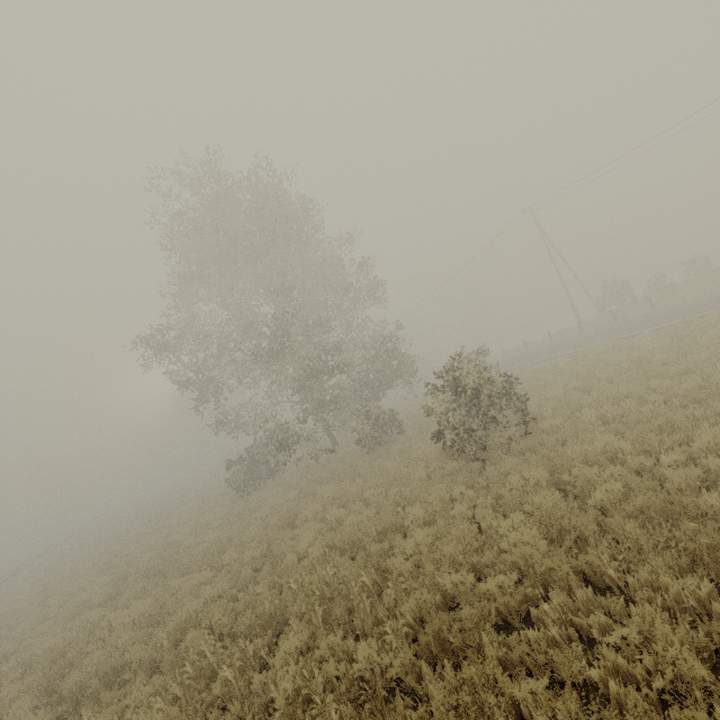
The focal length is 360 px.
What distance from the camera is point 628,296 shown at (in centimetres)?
3027

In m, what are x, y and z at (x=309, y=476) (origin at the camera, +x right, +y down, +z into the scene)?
(-2.58, 6.01, 18.58)

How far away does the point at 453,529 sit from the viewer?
6.58m

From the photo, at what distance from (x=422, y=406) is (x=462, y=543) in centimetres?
577

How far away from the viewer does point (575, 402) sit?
1140 cm

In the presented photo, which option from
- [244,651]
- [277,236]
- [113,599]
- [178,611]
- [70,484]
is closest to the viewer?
[244,651]

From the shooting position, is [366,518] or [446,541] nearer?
[446,541]

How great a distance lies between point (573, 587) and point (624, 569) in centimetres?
68

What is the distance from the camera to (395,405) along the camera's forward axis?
108 feet

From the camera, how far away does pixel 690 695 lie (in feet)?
10.7

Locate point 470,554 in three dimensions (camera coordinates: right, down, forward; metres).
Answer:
(1.93, 3.38, 6.27)

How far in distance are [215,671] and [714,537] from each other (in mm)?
7772

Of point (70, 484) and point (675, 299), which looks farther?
point (70, 484)

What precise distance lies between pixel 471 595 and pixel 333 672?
2.25 metres

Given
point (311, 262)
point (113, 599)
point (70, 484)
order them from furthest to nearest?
1. point (70, 484)
2. point (311, 262)
3. point (113, 599)

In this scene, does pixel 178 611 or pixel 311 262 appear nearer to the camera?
pixel 178 611

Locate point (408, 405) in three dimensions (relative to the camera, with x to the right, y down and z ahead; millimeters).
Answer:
(3921, 3651, 28844)

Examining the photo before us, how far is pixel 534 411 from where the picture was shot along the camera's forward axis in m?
12.8

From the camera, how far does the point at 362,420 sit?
18.8 meters

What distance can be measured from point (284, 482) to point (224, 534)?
552cm

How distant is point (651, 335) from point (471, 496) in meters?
13.4

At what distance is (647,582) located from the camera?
4.39m

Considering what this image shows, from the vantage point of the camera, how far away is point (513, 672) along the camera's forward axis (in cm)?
417
